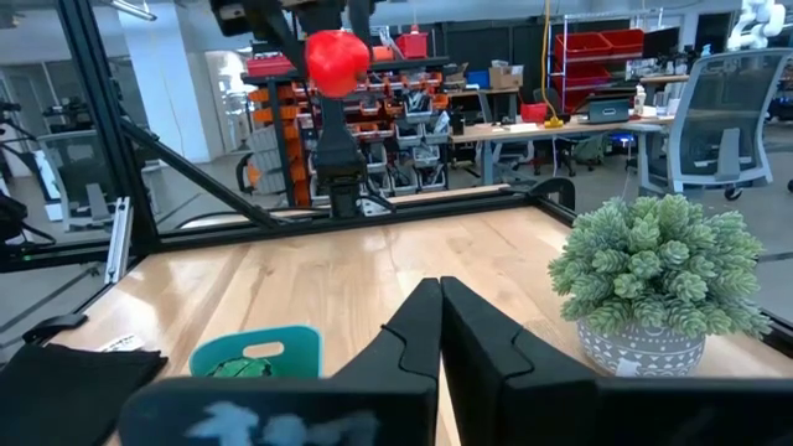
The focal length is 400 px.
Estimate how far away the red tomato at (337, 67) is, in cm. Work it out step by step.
Real size ~ 5.5 cm
Opposite edges: (337, 30), (337, 97)
Apparent size = 97 - 30 = 67 px
Depth = focal length * real size / apparent size = 400 * 5.5 / 67 = 32.8 cm
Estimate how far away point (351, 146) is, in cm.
69.2
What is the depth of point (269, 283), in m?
0.548
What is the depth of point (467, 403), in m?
0.076
